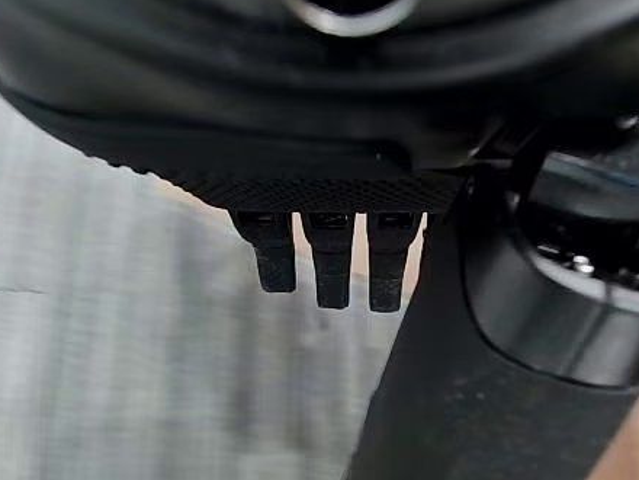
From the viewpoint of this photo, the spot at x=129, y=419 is 20 in away.
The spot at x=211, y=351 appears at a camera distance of 22 in.
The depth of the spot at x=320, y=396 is 23 in.
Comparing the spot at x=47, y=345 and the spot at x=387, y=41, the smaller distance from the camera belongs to the spot at x=387, y=41.
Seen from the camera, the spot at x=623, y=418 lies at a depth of 2 in.
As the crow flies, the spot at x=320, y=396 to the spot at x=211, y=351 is 6 in.
